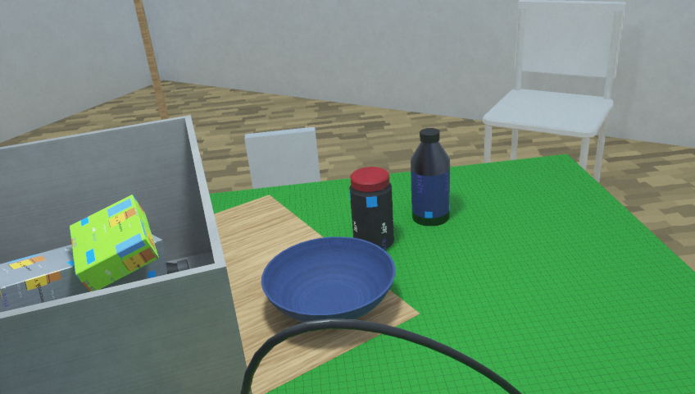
the box seen at (111,244) vs the bottle seen at (430,180) nearer camera: the box
Euclidean distance the jar seen at (372,206) to the spot at pixel (11,241): 500 millimetres
distance camera to the spot at pixel (56,358): 471 millimetres
closer: the spot at pixel (375,393) or the bowl seen at (329,278): the spot at pixel (375,393)
closer to camera (the spot at pixel (433,147) vs the spot at pixel (150,309)): the spot at pixel (150,309)
the jar seen at (372,206) observed depth: 840 millimetres
distance camera to the spot at pixel (130,187): 833 millimetres
